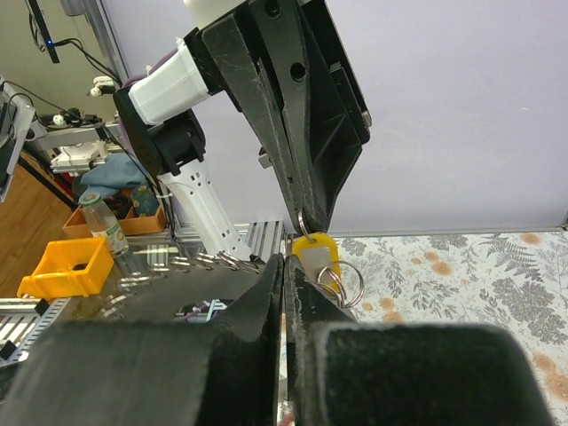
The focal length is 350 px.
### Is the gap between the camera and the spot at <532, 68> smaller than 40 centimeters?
No

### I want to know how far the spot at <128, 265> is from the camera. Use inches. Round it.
34 inches

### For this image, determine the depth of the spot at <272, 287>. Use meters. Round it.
0.10 meters

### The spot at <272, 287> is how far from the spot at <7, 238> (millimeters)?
2336 millimeters

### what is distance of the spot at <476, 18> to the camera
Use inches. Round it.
25 inches

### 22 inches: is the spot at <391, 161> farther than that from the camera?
Yes

